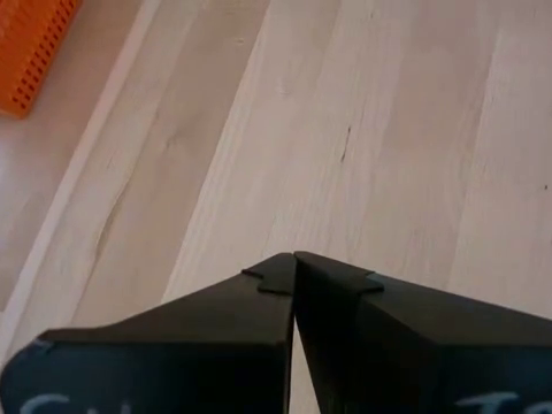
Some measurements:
Which is the far one, the point at (x=386, y=252) or the point at (x=125, y=69)? Tell me briefly. My answer is the point at (x=125, y=69).
In terms of distance from the camera, by what margin does the point at (x=91, y=77) exceed the point at (x=161, y=276)? Tell me briefly. 50 millimetres, approximately.
How far from the point at (x=480, y=128) is the point at (x=91, y=77)? Tell me briefly. Looks like 253 millimetres.
So how far away from us is the point at (x=54, y=319) in this picture? Tell me briefly. About 210 millimetres.
What distance is there between the point at (x=386, y=252) and the point at (x=54, y=319)? Tell me briefly. Somewhere around 192 millimetres.
